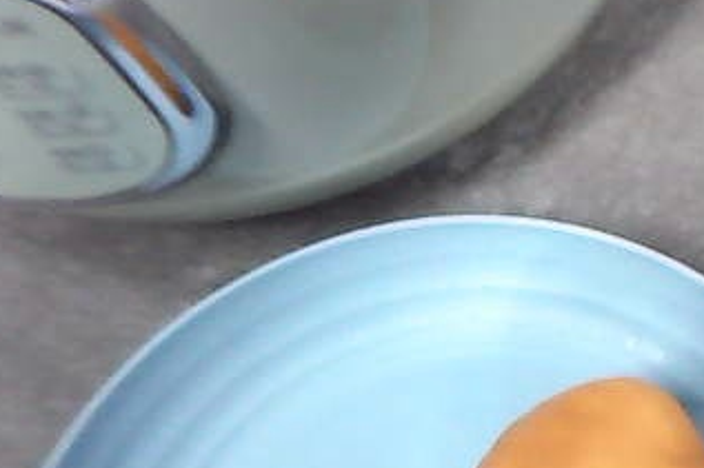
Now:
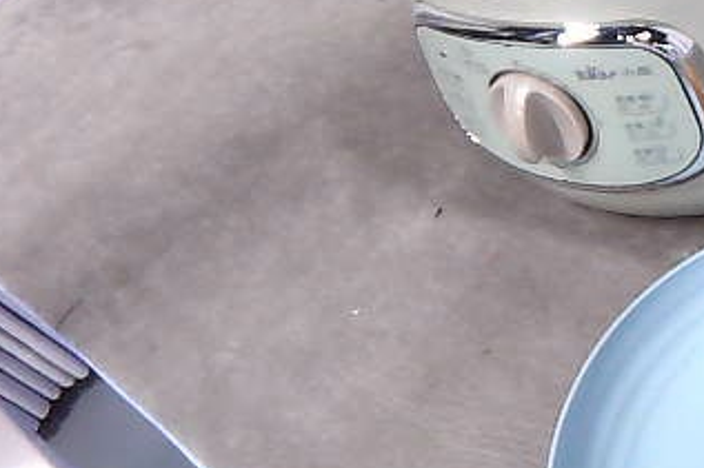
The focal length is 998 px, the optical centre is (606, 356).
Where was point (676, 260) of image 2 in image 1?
[196, 282]
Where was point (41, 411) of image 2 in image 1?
out of view
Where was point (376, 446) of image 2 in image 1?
out of view
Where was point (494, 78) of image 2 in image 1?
out of view
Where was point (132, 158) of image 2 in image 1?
out of view
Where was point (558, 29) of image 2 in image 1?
out of view
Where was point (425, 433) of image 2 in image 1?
out of view
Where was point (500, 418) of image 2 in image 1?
out of view
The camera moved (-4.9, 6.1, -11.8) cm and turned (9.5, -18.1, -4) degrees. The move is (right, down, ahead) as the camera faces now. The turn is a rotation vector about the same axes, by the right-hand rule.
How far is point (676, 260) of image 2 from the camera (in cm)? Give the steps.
In image 1: (196, 282)
Lens distortion: small
Corrected for the turn = (196, 282) rotated by (-9.5, 18.1, 4) degrees = (533, 433)
Parallax in y = 433 - 260 = 173 px
Pixels from centre = 433 - 356 = 77 px
Depth = (focal length * move down - pixels from centre * move ahead) / parallax = (998 * 6.1 - 77 * (-11.8)) / 173 = (6087.8 - (-908.6)) / 173 = 6996.4 / 173 = 40.4 cm
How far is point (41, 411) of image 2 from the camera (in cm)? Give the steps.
In image 1: out of view, so can't triangulate
Depth ≈ 159.7 cm
